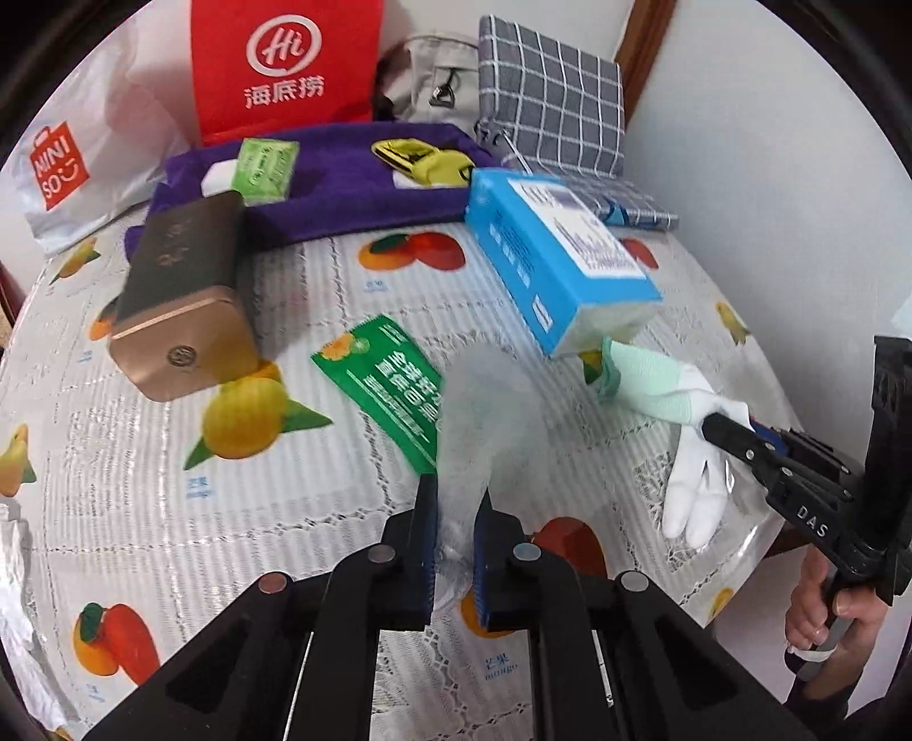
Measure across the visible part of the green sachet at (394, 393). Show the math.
Real span ≈ 4.5 cm
Endpoints: (370, 416), (429, 362)
Apparent span = sqrt((429 - 370)^2 + (416 - 362)^2) = 80 px
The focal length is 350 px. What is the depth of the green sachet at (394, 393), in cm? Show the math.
Distance = focal length * real span / apparent span = 350 * 4.5 / 80 = 19.7 cm
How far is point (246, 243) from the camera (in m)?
0.19
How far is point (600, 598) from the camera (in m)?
0.07
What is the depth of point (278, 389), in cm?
17.9
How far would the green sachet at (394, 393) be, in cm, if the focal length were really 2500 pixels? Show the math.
Distance = focal length * real span / apparent span = 2500 * 4.5 / 80 = 140.6 cm
